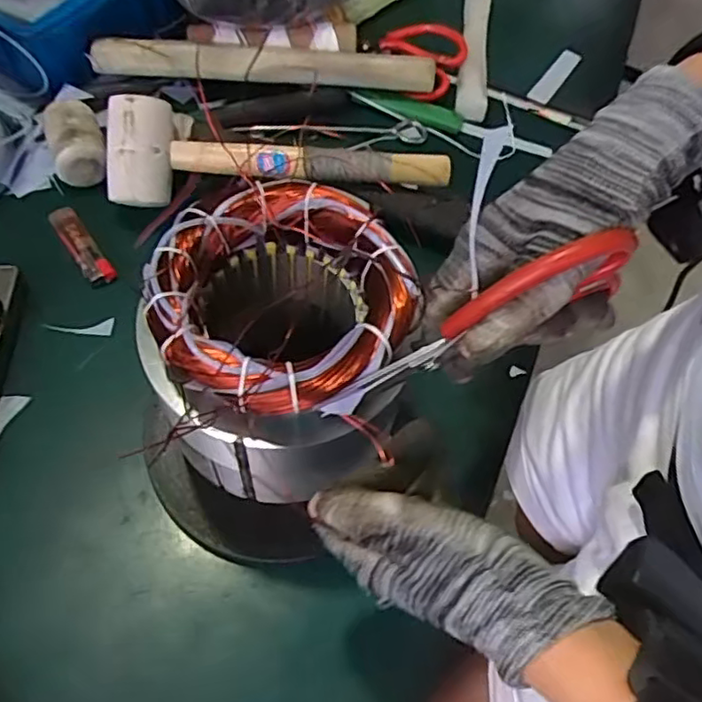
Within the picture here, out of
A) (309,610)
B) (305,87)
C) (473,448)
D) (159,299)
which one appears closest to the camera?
(159,299)

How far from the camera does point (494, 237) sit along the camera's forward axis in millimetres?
281

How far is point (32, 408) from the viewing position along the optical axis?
18.56 inches

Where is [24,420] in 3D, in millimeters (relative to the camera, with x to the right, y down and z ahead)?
(-240, 51, 466)

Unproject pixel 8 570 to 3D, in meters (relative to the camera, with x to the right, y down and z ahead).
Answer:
(-0.222, 0.142, 0.411)

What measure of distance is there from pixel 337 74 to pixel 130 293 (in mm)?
298

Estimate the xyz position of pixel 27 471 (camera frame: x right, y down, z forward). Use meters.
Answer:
(-0.227, 0.085, 0.444)

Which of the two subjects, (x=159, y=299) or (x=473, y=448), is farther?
(x=473, y=448)

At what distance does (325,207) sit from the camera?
1.140ft

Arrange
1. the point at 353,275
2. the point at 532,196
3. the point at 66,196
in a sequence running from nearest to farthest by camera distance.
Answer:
the point at 532,196 < the point at 353,275 < the point at 66,196

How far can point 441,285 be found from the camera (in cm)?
30.2

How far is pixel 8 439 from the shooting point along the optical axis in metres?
0.456

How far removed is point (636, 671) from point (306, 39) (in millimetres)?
607

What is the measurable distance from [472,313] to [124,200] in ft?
1.242

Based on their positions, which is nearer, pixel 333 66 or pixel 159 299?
pixel 159 299

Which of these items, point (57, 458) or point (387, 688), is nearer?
point (387, 688)

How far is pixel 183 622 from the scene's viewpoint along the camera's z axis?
414mm

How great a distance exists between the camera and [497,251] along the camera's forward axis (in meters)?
0.282

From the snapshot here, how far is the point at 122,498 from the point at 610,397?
0.363 m

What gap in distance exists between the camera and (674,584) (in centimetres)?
27.3

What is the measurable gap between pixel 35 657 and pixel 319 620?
17.6 cm

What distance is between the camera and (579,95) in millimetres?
695

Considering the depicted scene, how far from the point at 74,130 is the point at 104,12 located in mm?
144
